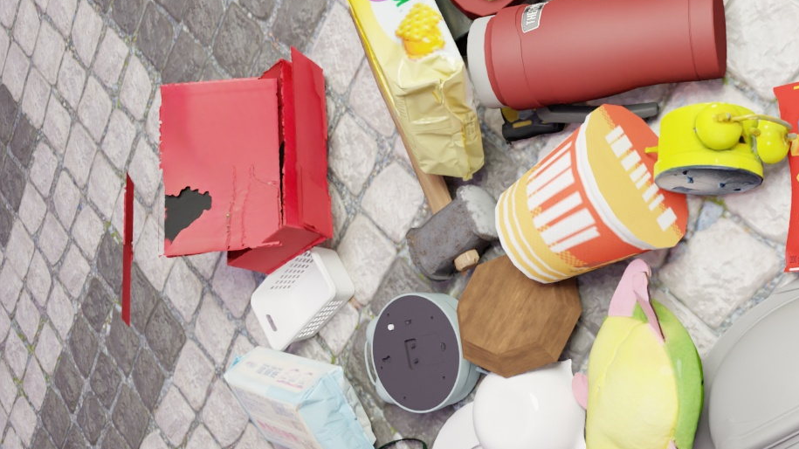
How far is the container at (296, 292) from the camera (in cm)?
92.9
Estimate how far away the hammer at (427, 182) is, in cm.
82.7
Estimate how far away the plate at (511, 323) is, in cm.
74.5
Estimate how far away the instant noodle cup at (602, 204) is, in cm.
67.6
